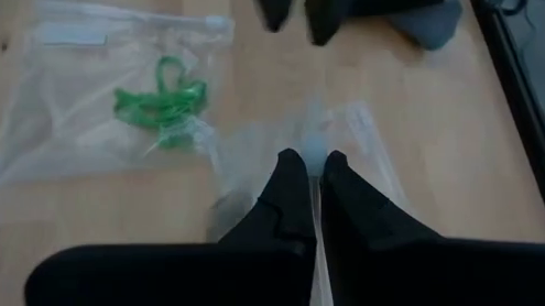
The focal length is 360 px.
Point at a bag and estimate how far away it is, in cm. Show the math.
Position in the image: (100, 48)
Opposite edges: (13, 91), (207, 110)
Size in the image = √((207 − 13)² + (110 − 91)²) = 195 px
Physical size ≈ 14.2 cm
Depth = focal length × physical size / size in the image = 360 × 14.2 / 195 = 26.2 cm
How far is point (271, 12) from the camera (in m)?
0.107
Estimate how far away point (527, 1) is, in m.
1.671
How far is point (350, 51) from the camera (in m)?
0.357
